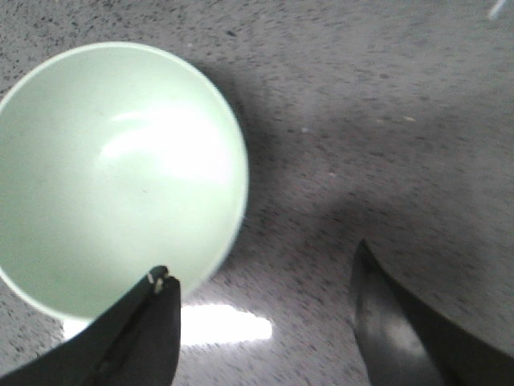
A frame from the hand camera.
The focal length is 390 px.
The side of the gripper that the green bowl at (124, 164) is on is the left.
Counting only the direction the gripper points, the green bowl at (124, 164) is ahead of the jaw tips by 137 millimeters.
